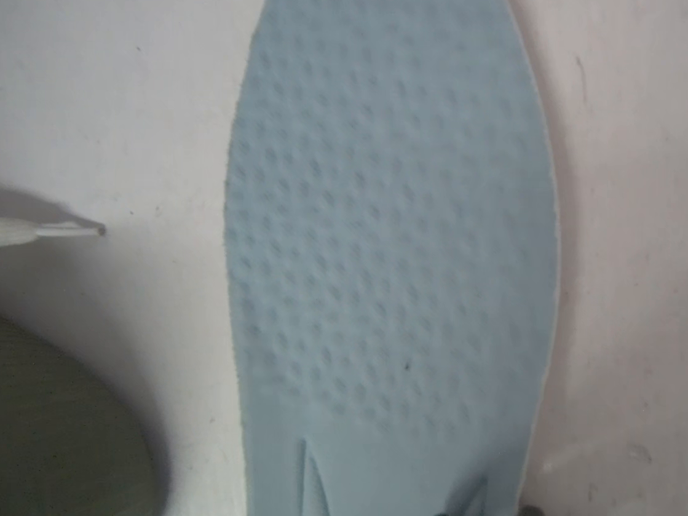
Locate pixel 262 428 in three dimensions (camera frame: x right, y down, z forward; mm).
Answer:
(-19, 40, 109)

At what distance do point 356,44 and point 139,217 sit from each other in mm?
83

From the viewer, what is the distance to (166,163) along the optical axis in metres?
0.132

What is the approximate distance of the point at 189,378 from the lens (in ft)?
0.427

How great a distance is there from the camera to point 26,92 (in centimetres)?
16.2

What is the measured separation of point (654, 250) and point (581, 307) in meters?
0.016

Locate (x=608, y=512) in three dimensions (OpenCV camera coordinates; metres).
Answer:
(0.052, 0.047, 0.069)

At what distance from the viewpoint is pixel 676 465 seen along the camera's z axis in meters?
0.063

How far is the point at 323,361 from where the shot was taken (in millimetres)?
97

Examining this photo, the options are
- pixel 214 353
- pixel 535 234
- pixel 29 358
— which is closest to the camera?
pixel 535 234

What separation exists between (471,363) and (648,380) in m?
0.034

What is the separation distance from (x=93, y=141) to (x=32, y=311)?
0.197 feet

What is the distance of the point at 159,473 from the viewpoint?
0.141 m

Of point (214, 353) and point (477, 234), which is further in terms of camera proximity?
point (214, 353)

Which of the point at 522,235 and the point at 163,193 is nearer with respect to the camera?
the point at 522,235

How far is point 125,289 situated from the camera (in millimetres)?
143

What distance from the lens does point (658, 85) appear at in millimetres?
64

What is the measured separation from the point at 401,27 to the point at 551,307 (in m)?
0.059

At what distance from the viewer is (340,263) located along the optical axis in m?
0.093

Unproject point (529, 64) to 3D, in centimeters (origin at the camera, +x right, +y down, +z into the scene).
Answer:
(3.5, -3.4, 7.4)

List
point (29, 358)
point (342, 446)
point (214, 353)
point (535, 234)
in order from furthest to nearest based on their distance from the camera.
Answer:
point (29, 358) > point (214, 353) > point (342, 446) > point (535, 234)

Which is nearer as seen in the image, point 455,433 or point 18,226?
point 455,433

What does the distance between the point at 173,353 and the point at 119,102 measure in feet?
0.226
